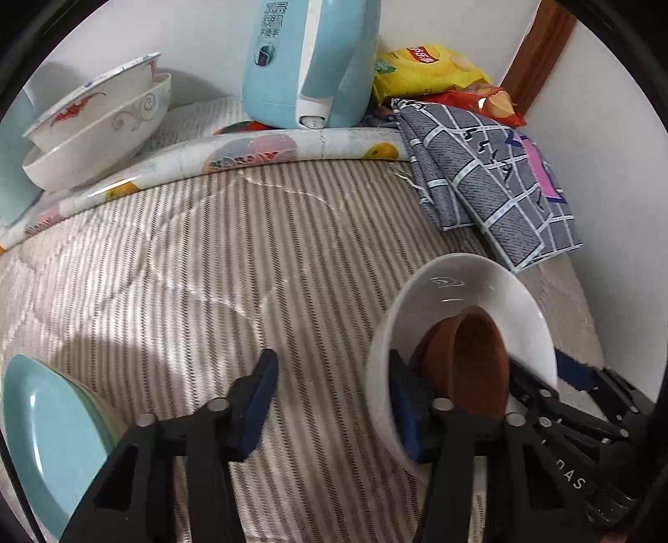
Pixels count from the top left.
> Do you think pixel [431, 120] or pixel [125, 351] is closer to the camera?
pixel [125, 351]
> Which is nearer in depth, pixel [407, 295] or pixel [357, 263]?
pixel [407, 295]
> Where along the depth axis is pixel [346, 194], counting from the camera (millimeters)? Leave out the unit.
207
> camera to pixel [401, 126] distance pls
I need it in millimeters. Leave out the unit.
201
> Tell me how far into the scene pixel [159, 116] sits, measured from the camera. I need it in millimeters. Leave out the unit.
167
